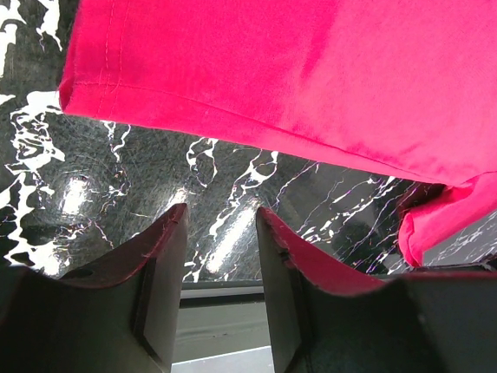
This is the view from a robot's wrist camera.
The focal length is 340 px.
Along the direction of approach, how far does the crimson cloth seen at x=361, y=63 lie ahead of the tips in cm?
around 10.8cm
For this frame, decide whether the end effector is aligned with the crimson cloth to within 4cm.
no
